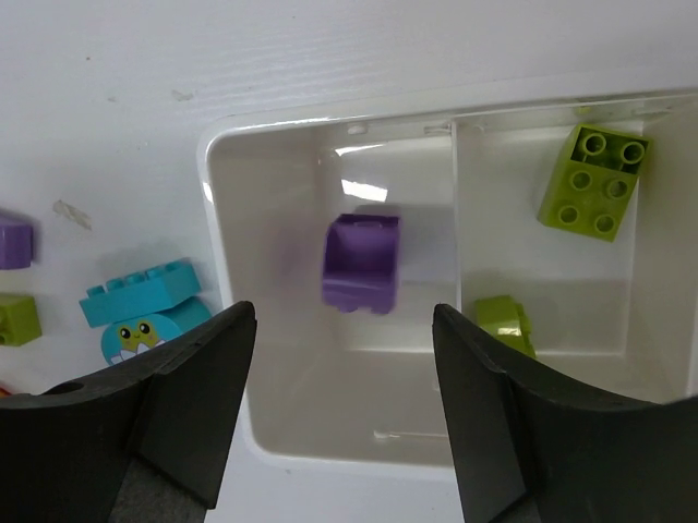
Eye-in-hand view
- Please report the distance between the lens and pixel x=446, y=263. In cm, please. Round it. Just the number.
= 24
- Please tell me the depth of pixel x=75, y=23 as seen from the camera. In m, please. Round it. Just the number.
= 0.25
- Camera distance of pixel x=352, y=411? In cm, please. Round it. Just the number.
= 20
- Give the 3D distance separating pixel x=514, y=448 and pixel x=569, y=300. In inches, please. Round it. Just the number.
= 7
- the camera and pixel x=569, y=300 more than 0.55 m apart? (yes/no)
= No
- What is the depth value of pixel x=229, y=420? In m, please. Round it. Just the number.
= 0.12
